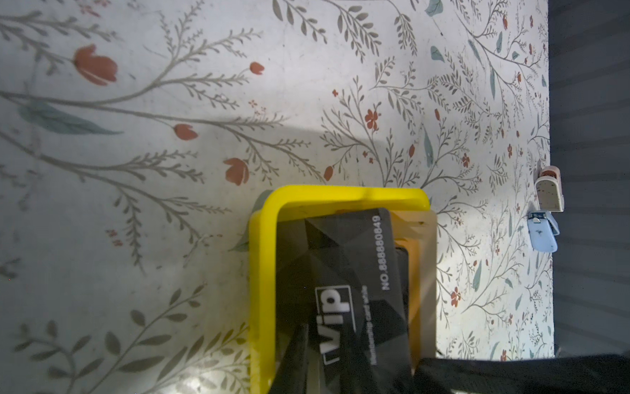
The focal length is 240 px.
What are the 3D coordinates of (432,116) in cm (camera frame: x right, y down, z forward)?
(10.1, -6.5, 20.3)

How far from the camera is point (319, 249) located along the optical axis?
0.329 ft

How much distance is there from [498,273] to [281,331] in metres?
0.307

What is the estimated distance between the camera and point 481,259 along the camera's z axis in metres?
0.260

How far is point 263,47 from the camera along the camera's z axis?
118 millimetres

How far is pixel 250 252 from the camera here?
109 millimetres

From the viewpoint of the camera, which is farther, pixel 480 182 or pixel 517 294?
pixel 517 294

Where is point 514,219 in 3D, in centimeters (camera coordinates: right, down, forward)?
(27.5, 3.0, 32.0)

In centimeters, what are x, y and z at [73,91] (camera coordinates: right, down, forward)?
(-7.9, -3.2, 8.1)

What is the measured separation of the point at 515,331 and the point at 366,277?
373 millimetres

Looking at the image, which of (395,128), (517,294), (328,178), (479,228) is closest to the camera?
(328,178)

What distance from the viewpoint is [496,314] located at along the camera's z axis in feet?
0.929

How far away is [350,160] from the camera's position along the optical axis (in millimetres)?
150

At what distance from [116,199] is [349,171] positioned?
0.112 meters

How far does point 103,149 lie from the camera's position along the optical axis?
8.5 cm

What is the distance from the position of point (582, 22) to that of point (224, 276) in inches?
26.96

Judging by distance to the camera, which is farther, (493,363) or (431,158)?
(431,158)

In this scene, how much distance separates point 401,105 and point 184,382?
197 millimetres

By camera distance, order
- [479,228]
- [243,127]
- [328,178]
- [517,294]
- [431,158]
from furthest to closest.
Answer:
[517,294] > [479,228] > [431,158] > [328,178] > [243,127]

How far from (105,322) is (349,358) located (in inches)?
3.33

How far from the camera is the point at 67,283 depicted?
80 mm

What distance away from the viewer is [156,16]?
9.4 centimetres

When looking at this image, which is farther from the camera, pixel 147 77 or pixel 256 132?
pixel 256 132
